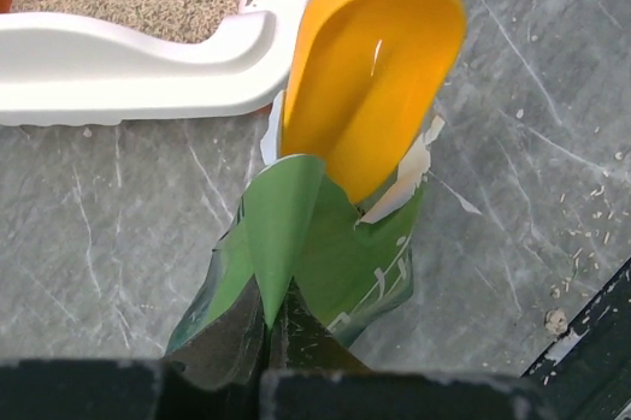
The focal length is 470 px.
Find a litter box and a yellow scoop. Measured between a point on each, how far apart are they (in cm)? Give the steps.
Litter box: at (40, 69), depth ≈ 32.9 cm
Yellow scoop: at (383, 24), depth ≈ 15.8 cm
Gap across the image ≈ 21.4 cm
Depth gap = 32.9 - 15.8 = 17.1 cm
Total distance = √(gap across the image² + depth gap²) = √(21.4² + 17.1²) = 27.4 cm
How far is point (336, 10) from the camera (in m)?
0.152
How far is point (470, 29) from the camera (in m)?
0.403
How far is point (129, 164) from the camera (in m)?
0.450
